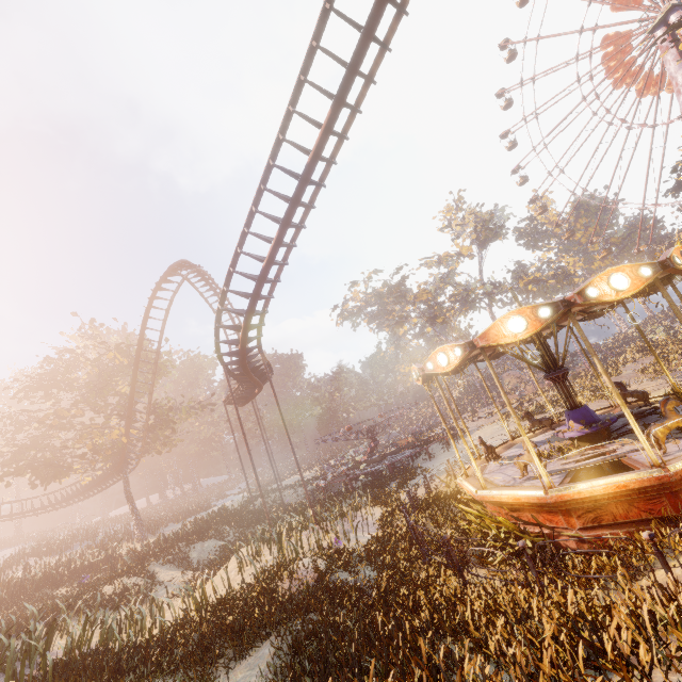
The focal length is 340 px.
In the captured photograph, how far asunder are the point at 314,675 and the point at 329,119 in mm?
13463

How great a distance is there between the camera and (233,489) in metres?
69.4

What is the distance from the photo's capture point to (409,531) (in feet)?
38.1

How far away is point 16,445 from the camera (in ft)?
89.1

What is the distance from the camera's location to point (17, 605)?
17.7m

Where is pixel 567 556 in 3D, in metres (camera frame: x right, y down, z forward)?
(4.93, 4.70, 7.43)

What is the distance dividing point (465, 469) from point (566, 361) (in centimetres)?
4864

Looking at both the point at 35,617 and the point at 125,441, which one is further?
the point at 125,441

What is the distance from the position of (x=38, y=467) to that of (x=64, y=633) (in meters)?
20.1

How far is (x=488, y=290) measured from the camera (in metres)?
60.1

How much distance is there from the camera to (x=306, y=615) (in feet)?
26.2

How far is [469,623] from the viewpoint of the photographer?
19.1 feet

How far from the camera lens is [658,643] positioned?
3484 millimetres

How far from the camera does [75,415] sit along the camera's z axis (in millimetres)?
28656

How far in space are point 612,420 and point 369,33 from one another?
1265 centimetres

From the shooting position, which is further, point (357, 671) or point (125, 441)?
point (125, 441)

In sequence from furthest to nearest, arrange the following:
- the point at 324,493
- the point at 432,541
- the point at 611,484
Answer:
the point at 324,493, the point at 432,541, the point at 611,484

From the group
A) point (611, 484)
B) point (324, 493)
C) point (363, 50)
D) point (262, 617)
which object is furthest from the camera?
point (324, 493)

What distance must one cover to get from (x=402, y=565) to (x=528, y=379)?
145 feet

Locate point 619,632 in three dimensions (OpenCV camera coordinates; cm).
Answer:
(309, 323, 378)

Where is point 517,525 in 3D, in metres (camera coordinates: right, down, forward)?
(4.42, 4.64, 8.55)

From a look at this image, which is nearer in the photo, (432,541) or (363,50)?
(363,50)

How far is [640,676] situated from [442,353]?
6.27 meters
